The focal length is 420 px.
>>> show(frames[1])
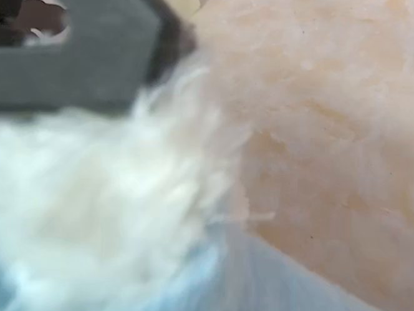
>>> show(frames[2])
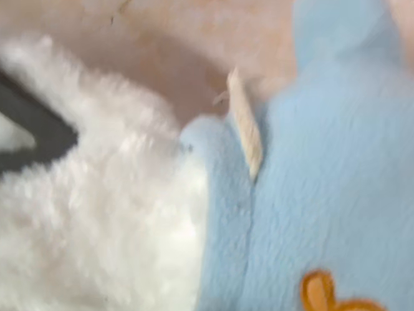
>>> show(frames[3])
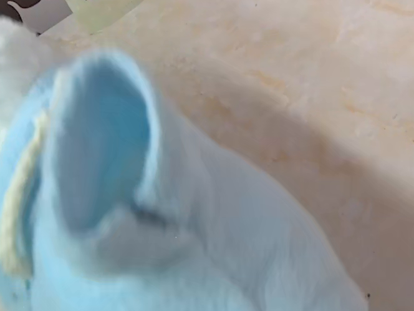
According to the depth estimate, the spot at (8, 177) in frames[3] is 0.138 m from the camera.
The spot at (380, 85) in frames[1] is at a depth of 0.335 m.
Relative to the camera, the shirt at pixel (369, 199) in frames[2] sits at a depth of 0.114 m.
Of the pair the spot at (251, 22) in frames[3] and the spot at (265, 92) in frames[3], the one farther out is the spot at (251, 22) in frames[3].
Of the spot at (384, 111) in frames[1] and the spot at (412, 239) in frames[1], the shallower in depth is the spot at (412, 239) in frames[1].
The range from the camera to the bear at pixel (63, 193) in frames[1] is 0.066 m.
